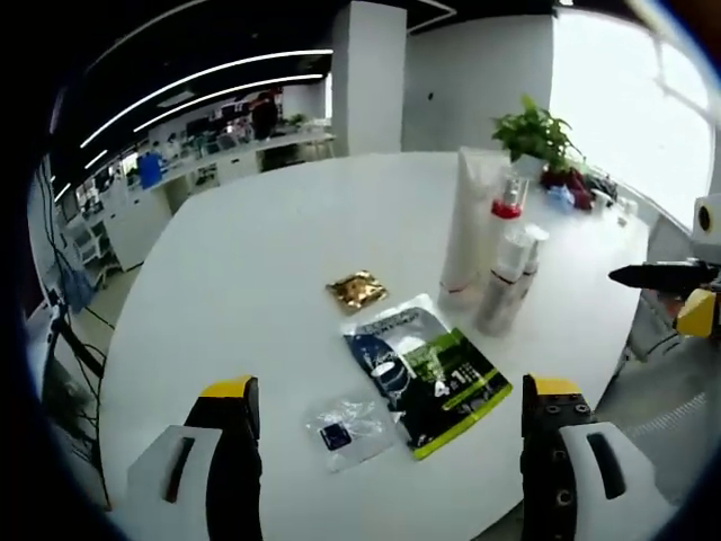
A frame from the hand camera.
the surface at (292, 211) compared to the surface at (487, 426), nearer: surface at (487, 426)
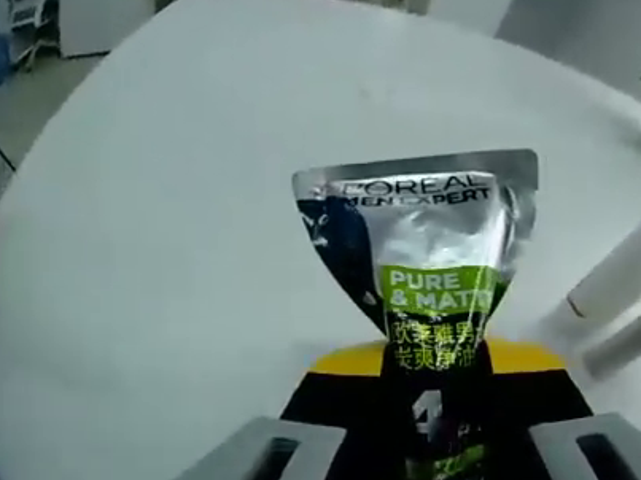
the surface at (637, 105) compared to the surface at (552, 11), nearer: surface at (637, 105)
